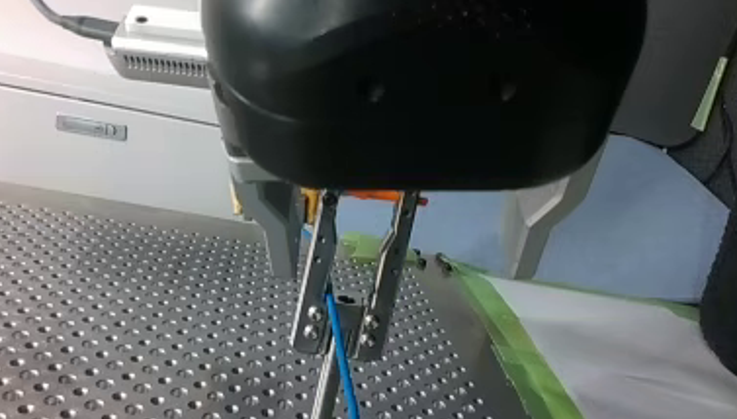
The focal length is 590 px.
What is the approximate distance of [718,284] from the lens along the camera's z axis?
0.65 metres

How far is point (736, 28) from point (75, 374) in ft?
3.75

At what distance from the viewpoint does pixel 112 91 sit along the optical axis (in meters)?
1.03

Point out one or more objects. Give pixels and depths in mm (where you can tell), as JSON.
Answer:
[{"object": "thin post", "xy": [321, 416], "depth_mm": 206}, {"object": "blue cable", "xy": [352, 408]}]

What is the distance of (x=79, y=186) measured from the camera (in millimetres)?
1050

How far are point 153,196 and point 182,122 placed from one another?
0.15 meters

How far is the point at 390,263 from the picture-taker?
0.19 metres

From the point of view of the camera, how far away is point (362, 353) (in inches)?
7.80

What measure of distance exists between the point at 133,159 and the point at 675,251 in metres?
0.88

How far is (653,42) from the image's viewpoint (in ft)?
3.60

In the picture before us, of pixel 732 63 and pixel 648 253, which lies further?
pixel 732 63

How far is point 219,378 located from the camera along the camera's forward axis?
0.36 metres

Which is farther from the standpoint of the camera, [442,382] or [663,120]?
[663,120]

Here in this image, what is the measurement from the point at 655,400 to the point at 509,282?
0.719 ft

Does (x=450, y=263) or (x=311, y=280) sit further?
(x=450, y=263)

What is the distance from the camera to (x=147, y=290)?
445mm

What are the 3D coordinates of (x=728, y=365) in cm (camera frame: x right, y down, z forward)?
(37.7, 16.3, 62.5)

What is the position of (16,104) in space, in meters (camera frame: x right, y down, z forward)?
(-0.595, -0.177, 1.007)
